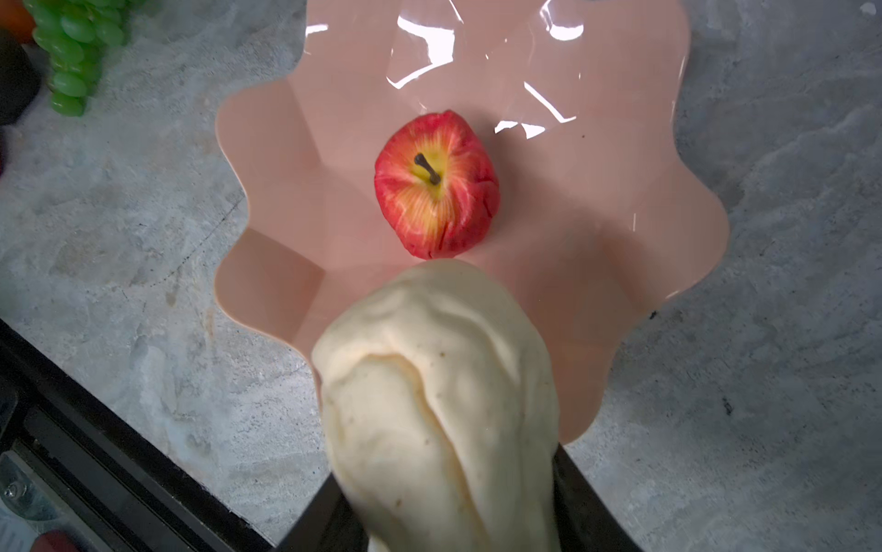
1. I'm curious how wide the apple is. Answer in cm. Tell me briefly.
Best guess: 5.9 centimeters.
2. which is nearer, the fruit bowl or the apple
Tell me briefly.
Going with the apple.
